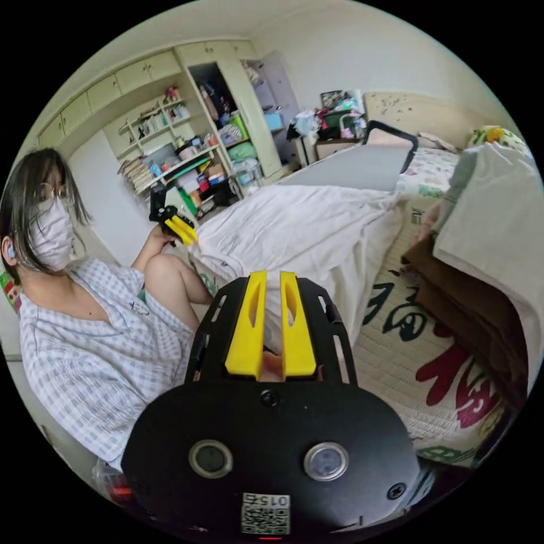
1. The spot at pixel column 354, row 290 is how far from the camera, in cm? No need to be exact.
Roughly 21 cm from the viewpoint.
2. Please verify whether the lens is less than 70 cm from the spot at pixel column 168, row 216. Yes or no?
Yes
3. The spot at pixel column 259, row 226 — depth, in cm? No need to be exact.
39 cm, roughly.
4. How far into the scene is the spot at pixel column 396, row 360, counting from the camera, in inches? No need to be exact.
Close to 6 in.
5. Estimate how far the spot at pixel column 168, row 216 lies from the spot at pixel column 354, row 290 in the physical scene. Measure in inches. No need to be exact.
Best guess: 21 in.
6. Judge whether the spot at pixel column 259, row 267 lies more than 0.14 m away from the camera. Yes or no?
Yes
